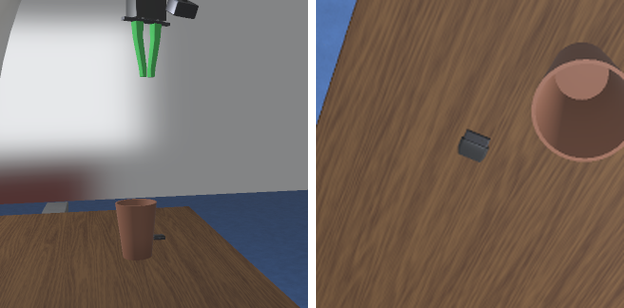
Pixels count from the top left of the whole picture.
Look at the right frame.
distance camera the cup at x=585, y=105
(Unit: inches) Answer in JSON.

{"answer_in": 17.0}

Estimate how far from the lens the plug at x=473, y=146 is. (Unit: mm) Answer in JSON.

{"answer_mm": 480}

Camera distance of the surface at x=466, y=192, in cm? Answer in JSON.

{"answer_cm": 51.4}

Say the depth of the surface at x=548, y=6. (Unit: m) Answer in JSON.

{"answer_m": 0.417}

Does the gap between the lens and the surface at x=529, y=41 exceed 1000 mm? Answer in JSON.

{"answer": false}

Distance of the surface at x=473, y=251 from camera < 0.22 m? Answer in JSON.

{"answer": false}

